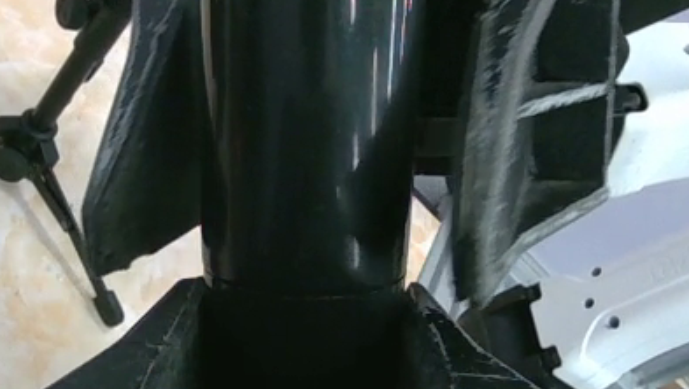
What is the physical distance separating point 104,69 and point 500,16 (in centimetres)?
49.7

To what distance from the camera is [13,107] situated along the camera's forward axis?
49.8cm

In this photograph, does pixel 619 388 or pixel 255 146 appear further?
pixel 619 388

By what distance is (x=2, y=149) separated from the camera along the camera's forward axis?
43.4cm

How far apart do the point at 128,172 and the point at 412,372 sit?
57 millimetres

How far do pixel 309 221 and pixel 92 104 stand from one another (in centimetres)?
47.3

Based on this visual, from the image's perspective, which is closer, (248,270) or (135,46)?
(248,270)

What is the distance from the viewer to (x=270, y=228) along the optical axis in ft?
0.380

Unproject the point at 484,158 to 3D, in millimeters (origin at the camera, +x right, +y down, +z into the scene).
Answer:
(20, -5, 113)

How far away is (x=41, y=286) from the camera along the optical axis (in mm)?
442

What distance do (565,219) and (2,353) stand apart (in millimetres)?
352

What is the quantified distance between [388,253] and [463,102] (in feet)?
0.087

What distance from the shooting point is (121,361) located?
0.323 feet

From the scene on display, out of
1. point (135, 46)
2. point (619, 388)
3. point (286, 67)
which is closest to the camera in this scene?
point (286, 67)

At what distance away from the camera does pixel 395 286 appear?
4.92 inches

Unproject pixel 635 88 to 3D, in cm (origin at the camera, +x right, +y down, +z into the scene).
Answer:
(11.1, -4.1, 29.8)

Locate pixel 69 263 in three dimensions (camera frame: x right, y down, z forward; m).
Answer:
(-0.173, 0.043, 0.464)

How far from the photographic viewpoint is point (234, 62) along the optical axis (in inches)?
4.48

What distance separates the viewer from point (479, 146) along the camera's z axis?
0.114m

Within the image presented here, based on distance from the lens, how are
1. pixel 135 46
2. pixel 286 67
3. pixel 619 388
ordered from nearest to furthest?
pixel 286 67
pixel 135 46
pixel 619 388

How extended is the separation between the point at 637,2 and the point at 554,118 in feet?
0.411

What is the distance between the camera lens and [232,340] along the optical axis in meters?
0.121

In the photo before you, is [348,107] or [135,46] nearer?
[348,107]
